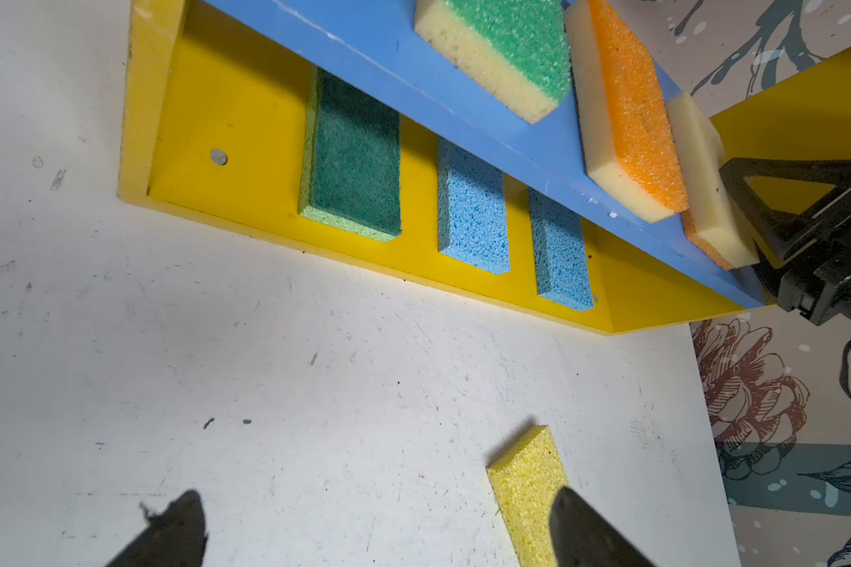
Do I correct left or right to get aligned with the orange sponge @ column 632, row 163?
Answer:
right
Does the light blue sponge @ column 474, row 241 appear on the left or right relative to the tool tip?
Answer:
right
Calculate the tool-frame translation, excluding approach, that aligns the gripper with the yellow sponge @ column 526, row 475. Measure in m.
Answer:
0.123 meters right and 0.174 meters down
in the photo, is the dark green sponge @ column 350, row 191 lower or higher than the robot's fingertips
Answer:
higher
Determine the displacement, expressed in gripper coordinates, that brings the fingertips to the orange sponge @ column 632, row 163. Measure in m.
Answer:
0.127 meters right, 0.056 meters up and 0.127 meters forward
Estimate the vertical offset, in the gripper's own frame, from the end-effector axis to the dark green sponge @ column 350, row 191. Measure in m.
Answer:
0.028 meters up
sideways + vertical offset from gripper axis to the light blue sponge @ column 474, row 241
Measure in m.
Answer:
0.087 meters right and 0.023 meters down
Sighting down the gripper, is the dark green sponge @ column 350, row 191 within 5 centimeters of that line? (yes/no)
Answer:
yes
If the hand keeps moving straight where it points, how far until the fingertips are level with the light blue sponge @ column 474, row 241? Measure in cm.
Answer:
24.2 centimeters
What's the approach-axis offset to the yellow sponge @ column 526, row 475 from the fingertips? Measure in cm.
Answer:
14.6 centimeters
